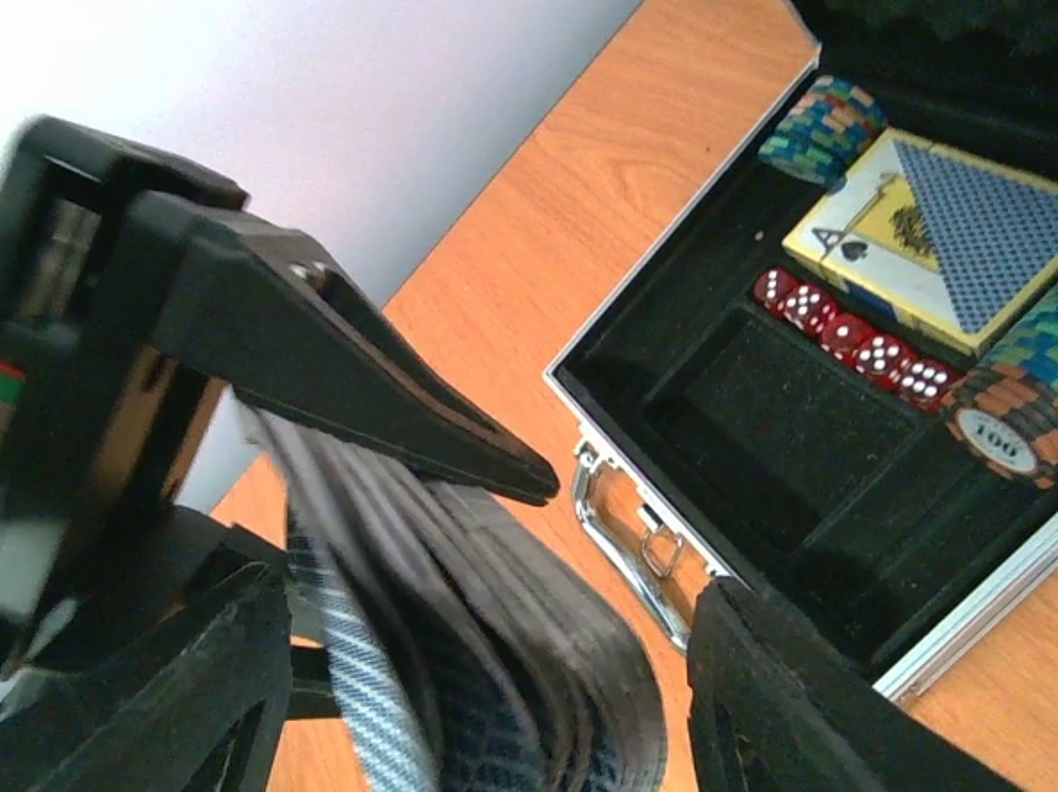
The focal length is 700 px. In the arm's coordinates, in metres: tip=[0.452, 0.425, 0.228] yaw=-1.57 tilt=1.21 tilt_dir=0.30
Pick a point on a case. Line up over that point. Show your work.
Case: pixel (826, 493)
Where the gripper would land: (501, 599)
Error right in the image ≈ 0.002 m
Error up in the image ≈ 0.088 m
Image right, in the arm's axes = (cos(yaw), sin(yaw)) = (cos(-1.57), sin(-1.57)) = (0.001, -1.000)
Image up, in the arm's axes = (-sin(yaw), cos(yaw)) = (1.000, 0.001)
Move = error right × image right + error up × image up = 0.002 × (0.001, -1.000) + 0.088 × (1.000, 0.001) = (0.088, -0.002) m
Target = tip + move = (0.452, 0.425) + (0.088, -0.002) = (0.540, 0.423) m
Length of the move = √(0.088² + (-0.002)²) = 0.088 m
Lined up before the move (within 0.02 m)? 0.088 ≥ 0.02, so no
